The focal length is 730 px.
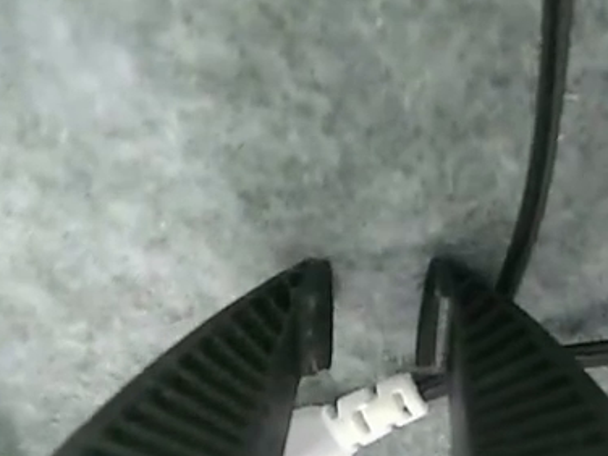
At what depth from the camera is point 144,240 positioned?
12.3 centimetres

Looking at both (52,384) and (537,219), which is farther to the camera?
(52,384)

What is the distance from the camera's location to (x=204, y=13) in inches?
4.01

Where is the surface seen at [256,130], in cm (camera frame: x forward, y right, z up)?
(11.0, -0.7, 1.5)

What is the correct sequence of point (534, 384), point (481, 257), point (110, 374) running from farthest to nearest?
point (110, 374) → point (481, 257) → point (534, 384)

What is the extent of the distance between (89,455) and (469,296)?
0.057 metres

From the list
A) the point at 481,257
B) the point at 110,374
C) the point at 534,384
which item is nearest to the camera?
the point at 534,384

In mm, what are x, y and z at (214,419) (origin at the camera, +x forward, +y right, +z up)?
(94, -11, -23)

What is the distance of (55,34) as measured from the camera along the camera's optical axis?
0.107 m

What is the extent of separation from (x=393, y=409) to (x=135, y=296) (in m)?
0.049

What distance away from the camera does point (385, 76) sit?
103 millimetres

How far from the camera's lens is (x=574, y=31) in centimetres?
9.6

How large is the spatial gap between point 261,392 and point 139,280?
39 mm

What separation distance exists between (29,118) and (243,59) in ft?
0.112

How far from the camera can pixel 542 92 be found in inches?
3.96

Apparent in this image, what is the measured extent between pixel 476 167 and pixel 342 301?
0.109 ft

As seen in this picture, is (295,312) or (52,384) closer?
(295,312)

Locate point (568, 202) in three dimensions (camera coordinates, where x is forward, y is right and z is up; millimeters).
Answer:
(109, 41, 4)

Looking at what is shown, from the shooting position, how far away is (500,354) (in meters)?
0.100

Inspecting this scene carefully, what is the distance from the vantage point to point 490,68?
0.100 metres

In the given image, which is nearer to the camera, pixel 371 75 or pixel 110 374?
pixel 371 75

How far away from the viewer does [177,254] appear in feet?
0.405

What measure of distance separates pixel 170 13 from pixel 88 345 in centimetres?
6.3
